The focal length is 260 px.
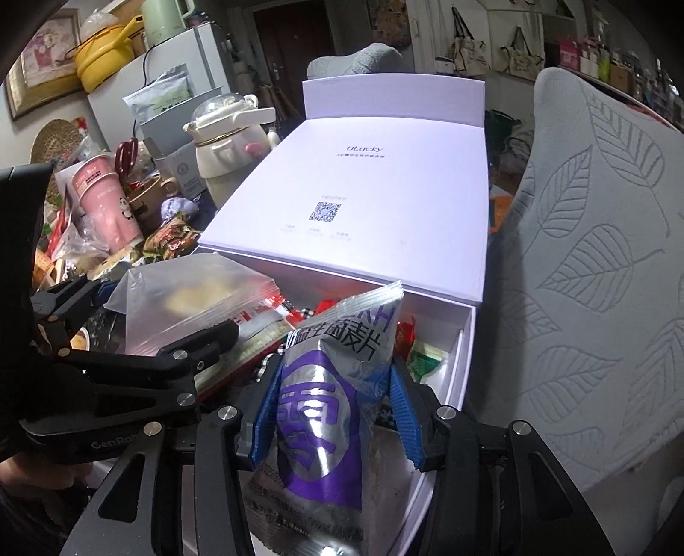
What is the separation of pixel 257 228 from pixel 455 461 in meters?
0.19

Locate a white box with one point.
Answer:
[464, 338]

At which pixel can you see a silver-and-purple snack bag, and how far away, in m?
(329, 411), 0.083 m

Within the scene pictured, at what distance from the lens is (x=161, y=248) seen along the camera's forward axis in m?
0.27

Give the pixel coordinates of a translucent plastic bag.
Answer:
(188,300)

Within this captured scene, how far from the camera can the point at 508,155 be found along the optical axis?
1267mm

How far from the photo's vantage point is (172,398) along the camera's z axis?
0.08 meters

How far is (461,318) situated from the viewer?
135 millimetres

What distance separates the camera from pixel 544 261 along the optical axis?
0.25 metres

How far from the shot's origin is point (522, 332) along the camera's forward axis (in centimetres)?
28.6

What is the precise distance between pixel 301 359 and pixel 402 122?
10.50 inches

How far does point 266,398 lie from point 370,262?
0.319 feet

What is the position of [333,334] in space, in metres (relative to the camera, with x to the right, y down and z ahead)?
(-0.002, 0.017, 0.103)

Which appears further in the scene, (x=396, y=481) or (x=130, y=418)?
(x=396, y=481)

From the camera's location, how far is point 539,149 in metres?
0.22

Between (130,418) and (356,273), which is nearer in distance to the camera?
(130,418)

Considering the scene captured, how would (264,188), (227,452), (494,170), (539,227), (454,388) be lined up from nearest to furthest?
(227,452) < (454,388) < (264,188) < (539,227) < (494,170)

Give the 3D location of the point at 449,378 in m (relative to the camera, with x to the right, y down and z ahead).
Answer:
(0.063, 0.049, 0.133)

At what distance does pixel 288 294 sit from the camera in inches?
7.74

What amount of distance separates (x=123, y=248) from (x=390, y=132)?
399 mm
